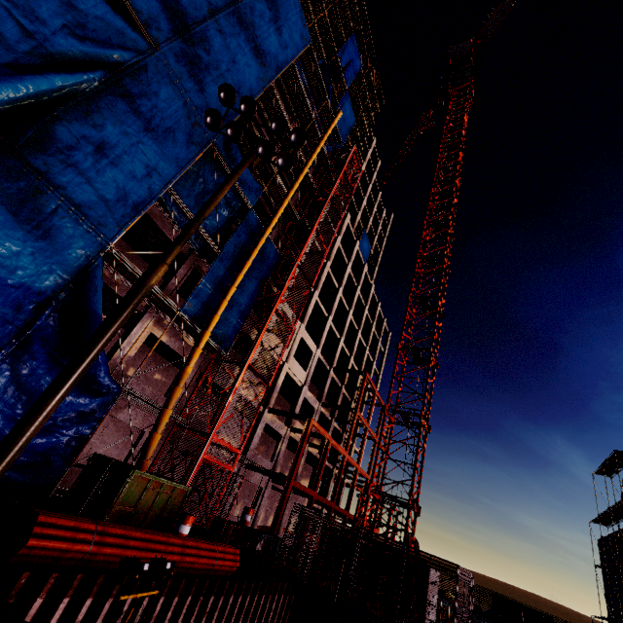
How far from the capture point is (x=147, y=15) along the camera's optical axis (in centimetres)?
1301

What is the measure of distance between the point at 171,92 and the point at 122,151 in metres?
4.16

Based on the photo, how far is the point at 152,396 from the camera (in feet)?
51.3

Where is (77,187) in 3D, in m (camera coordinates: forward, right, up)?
(10.95, -8.23, 4.36)

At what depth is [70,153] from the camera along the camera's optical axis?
1075cm

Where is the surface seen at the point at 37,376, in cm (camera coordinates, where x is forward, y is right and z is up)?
(998, -878, -207)

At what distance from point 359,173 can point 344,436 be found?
95.0 feet

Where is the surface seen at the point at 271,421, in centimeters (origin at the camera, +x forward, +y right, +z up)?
(2433, -316, -855)

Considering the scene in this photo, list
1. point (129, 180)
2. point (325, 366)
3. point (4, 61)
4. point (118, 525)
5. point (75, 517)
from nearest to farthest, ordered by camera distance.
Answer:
point (75, 517) → point (118, 525) → point (4, 61) → point (129, 180) → point (325, 366)

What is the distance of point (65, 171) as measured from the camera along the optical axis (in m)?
10.6

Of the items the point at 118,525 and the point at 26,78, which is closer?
the point at 118,525

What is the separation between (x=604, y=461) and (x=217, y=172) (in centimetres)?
4211

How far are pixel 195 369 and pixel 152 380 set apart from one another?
4327 mm

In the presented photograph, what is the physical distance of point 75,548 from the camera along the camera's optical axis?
232 inches

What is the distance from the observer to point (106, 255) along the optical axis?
12.7 metres

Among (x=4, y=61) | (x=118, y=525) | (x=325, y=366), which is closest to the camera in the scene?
(x=118, y=525)

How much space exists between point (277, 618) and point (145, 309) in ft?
45.7

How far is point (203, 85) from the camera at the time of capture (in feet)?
51.2

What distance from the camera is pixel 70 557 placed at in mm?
5914

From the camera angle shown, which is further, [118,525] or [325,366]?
[325,366]

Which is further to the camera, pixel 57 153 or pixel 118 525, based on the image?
pixel 57 153

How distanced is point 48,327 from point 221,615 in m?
10.4

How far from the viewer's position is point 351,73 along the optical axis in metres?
41.5
